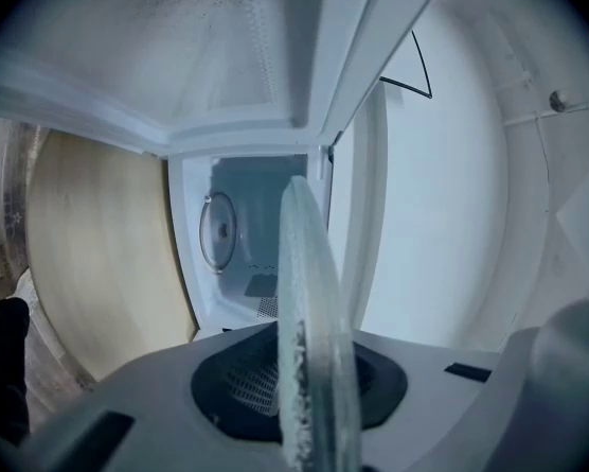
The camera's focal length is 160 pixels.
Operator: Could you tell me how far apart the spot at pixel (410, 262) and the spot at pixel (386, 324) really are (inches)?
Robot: I get 19.4 in.
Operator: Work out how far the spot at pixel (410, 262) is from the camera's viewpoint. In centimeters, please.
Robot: Maybe 89.2 cm.
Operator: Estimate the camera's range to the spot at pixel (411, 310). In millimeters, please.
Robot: Maybe 968 mm.
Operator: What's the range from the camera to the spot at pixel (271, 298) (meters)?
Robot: Roughly 0.333 m from the viewpoint.
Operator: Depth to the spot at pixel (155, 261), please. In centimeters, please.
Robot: Around 19.6 cm.
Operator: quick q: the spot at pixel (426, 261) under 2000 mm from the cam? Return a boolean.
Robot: True
